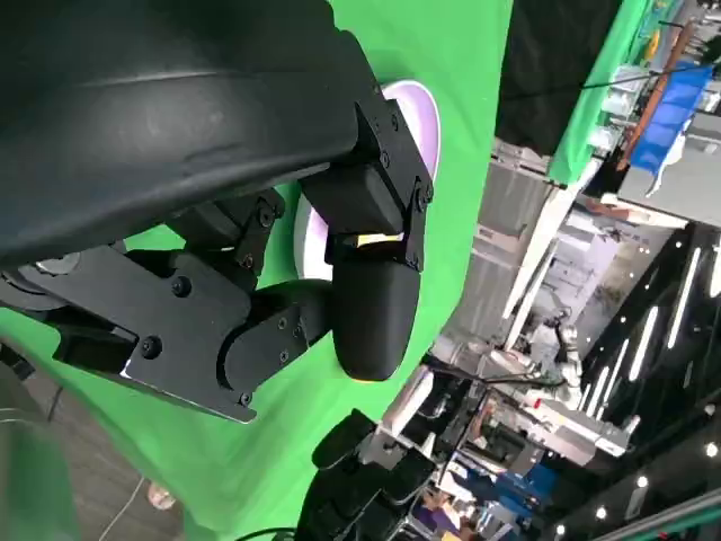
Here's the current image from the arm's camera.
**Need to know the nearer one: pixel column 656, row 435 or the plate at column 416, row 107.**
plate at column 416, row 107

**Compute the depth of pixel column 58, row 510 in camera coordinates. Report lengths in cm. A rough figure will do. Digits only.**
33

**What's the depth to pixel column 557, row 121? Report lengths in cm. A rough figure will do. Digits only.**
100

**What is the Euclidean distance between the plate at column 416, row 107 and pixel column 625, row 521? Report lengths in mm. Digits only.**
4947

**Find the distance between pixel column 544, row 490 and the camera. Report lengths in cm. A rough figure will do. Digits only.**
484

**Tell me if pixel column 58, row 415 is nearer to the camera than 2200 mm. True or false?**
true

